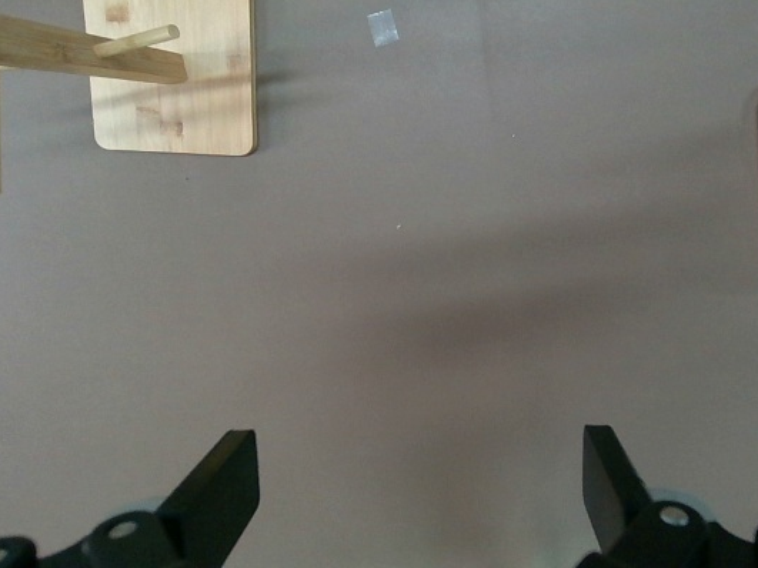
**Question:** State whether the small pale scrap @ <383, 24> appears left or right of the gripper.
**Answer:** left

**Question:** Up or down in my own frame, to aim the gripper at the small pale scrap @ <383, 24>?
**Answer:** up

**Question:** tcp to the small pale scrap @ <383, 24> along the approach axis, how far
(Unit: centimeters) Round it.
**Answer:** 38

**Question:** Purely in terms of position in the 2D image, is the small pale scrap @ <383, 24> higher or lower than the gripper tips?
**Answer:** higher

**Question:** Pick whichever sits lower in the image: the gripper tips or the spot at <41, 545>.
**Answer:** the spot at <41, 545>

